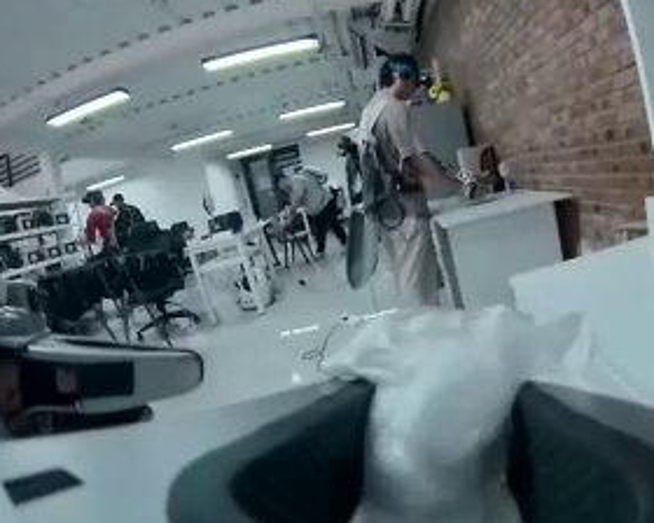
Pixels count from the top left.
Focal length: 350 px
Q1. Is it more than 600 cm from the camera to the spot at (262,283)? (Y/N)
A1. N

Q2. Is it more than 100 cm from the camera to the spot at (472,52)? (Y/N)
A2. Y

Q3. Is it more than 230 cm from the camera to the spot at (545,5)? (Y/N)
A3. N

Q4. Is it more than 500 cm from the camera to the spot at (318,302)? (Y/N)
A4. N

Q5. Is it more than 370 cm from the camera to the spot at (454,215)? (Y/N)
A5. N

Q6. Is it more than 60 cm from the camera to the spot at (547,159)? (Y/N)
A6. Y

